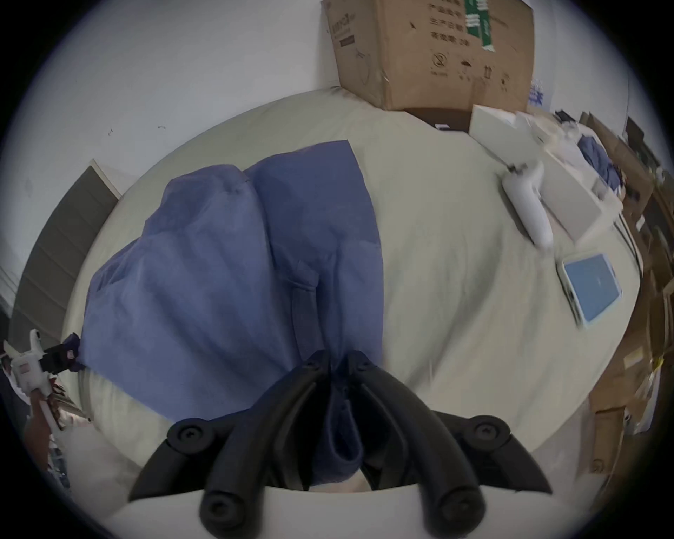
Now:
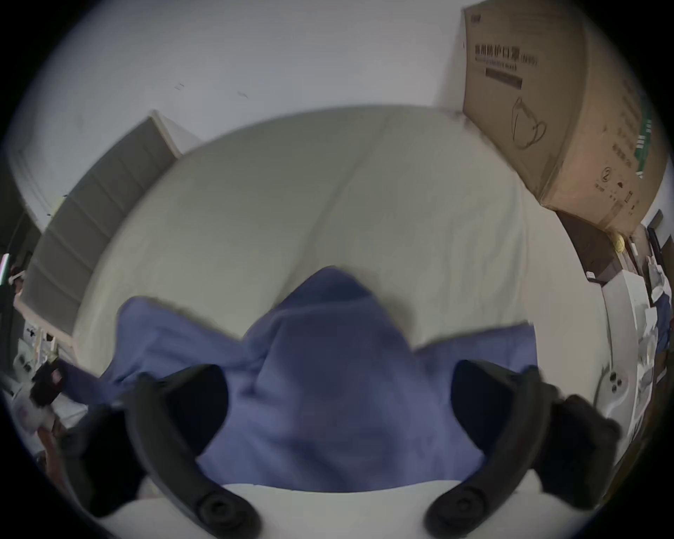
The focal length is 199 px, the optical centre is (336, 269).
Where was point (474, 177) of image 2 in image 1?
[318, 113]
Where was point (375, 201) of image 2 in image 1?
[239, 148]
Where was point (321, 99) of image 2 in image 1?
[223, 114]
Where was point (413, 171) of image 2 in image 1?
[271, 127]
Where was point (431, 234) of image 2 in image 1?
[270, 146]
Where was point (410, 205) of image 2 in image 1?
[261, 141]
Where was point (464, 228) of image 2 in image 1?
[296, 135]
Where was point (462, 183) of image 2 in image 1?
[306, 118]
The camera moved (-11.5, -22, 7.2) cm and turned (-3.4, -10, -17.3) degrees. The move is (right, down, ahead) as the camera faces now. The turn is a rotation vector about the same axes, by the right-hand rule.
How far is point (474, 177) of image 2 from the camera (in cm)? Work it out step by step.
Same point in image 1: (318, 113)
Lens distortion: too large to triangulate
Depth ≈ 28.8 cm
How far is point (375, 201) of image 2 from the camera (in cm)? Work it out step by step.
Same point in image 1: (239, 148)
Lens distortion: too large to triangulate
Depth ≈ 27.8 cm
